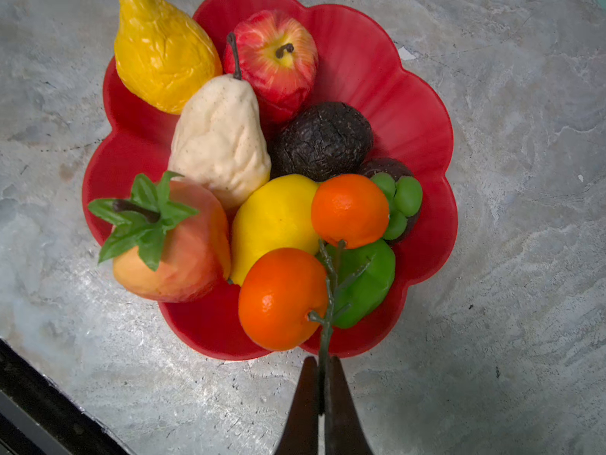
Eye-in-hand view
point (x=92, y=330) camera range (millimetres) ... 190
farther of point (x=32, y=234) and point (x=568, y=179) ... point (x=568, y=179)
point (x=548, y=171) compared to point (x=253, y=143), nearer ... point (x=253, y=143)
point (x=548, y=171) ↔ point (x=92, y=330) distance (millimetres) ... 450
estimated 3D distance, point (x=224, y=160) to point (x=32, y=234) (millimetres) ... 156
point (x=224, y=160) z-depth (millimetres) ... 152
